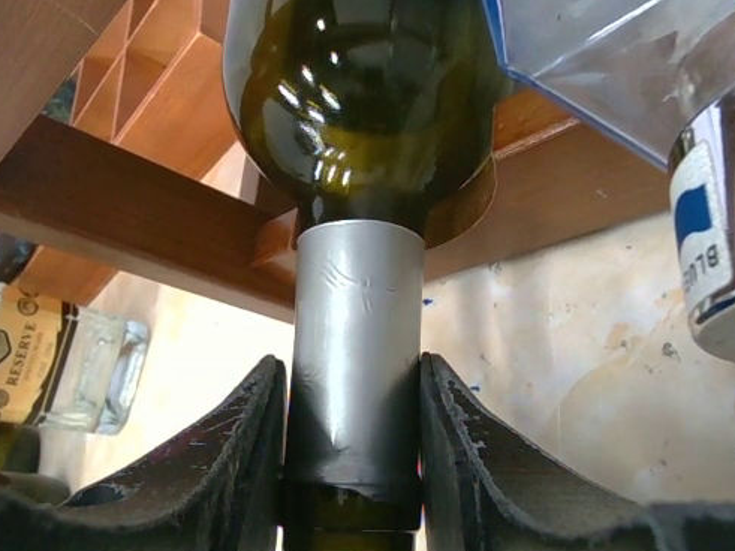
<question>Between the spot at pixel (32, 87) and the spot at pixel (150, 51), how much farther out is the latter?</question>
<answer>266 mm</answer>
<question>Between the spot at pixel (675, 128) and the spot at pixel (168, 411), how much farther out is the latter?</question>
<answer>223 mm</answer>
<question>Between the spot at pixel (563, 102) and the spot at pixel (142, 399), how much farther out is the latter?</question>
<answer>247 mm</answer>
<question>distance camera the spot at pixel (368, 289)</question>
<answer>119 mm</answer>
